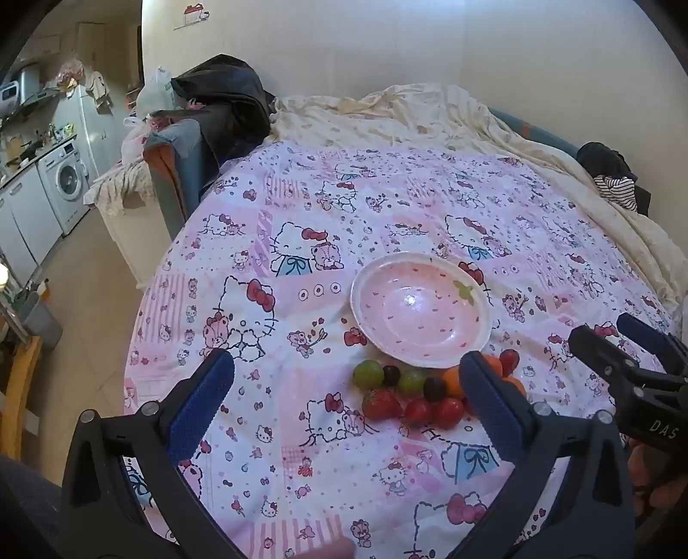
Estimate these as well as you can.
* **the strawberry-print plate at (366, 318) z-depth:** 32.9 centimetres
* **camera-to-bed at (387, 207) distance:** 54.7 centimetres
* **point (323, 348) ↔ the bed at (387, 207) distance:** 35.7 centimetres
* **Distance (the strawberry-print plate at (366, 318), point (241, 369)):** 16.3 centimetres
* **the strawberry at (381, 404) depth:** 23.5 centimetres
